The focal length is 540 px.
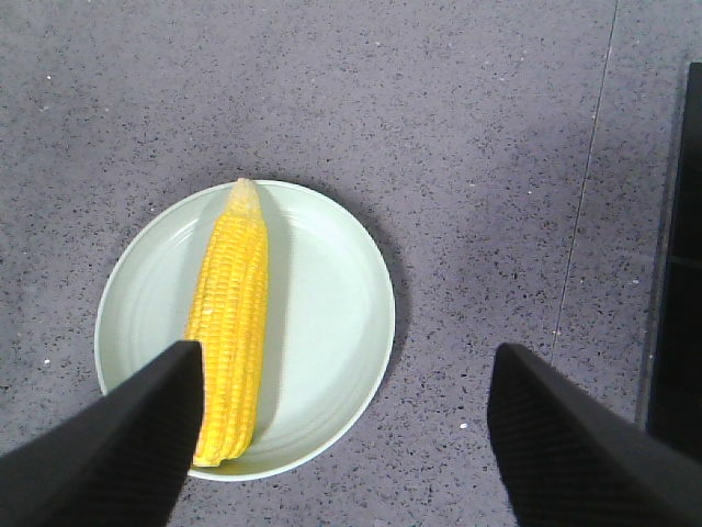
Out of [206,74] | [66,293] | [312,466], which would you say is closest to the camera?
[312,466]

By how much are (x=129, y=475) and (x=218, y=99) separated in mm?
410

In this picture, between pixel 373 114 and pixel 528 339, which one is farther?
pixel 373 114

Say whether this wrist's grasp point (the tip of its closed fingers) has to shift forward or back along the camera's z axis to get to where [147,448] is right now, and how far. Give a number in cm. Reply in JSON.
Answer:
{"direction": "back", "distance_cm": 3.1}

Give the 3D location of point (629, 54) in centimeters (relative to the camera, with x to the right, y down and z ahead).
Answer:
(22.2, -14.9, 43.1)

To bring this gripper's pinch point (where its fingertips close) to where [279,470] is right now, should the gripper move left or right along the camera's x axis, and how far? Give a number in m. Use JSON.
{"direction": "left", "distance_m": 0.039}

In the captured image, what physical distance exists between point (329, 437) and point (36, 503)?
0.895 feet

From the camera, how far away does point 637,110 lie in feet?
1.349

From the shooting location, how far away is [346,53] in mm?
459

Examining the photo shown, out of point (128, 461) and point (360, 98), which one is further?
point (360, 98)

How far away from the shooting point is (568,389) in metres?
0.096

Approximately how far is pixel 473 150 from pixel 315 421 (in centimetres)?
22.6

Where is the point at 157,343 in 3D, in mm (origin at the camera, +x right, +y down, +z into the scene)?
(-128, 67, 368)

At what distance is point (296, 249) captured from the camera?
38.5 cm

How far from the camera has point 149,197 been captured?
0.425 meters

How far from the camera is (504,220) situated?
387 mm

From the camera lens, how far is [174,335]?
371 millimetres

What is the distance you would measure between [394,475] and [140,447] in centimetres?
27.4

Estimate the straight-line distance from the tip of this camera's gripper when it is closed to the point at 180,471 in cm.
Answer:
3.8

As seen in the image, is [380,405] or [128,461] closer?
[128,461]

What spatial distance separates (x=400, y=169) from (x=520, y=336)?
14.8cm

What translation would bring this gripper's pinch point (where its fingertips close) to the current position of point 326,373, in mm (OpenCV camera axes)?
(-14, 54, 230)

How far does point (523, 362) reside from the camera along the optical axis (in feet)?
0.346

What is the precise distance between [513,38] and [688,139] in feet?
0.503

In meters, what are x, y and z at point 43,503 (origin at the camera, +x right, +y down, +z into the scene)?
(-0.033, 0.029, 0.060)

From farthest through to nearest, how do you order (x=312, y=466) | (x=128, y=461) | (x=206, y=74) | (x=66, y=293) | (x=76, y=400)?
(x=206, y=74)
(x=66, y=293)
(x=76, y=400)
(x=312, y=466)
(x=128, y=461)

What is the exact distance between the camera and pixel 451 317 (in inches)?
14.33
